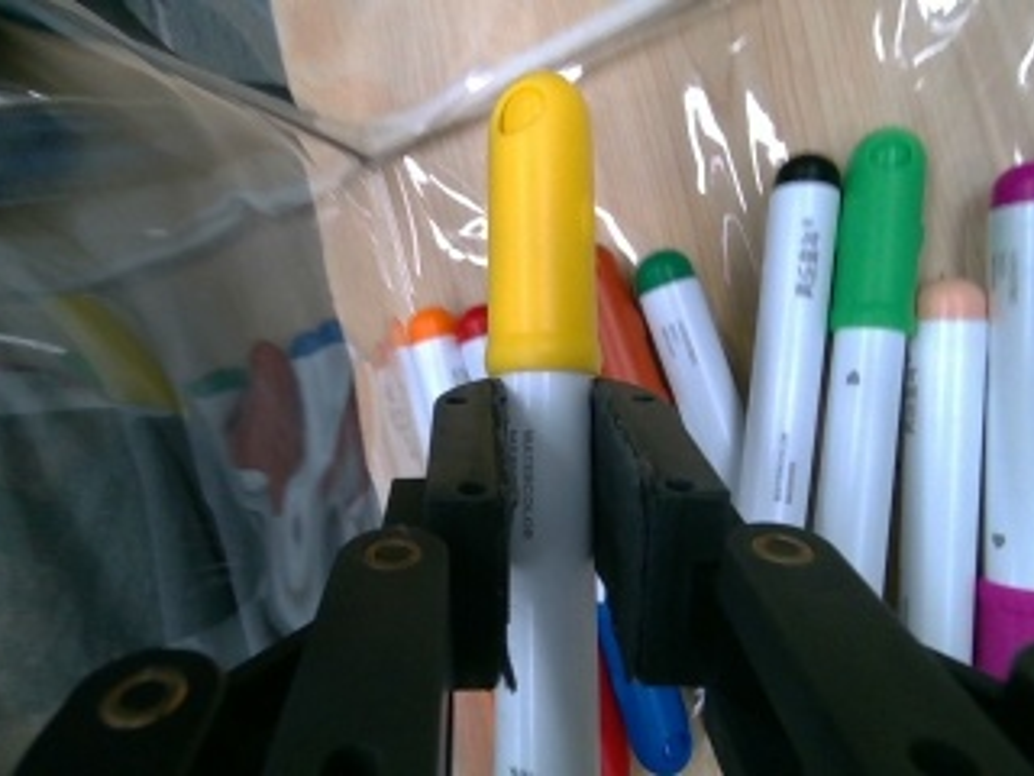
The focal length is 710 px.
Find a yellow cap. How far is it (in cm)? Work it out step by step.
Position in the image: (541, 227)
Edges: (489, 223), (592, 223)
Size in pixels = 592 - 489 = 103 px
Physical size ≈ 1.9 cm
Distance = focal length · physical size / size in pixels = 710 · 1.9 / 103 = 13.1 cm
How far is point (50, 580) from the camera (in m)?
0.222
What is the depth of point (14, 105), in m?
0.288
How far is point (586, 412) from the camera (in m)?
0.114
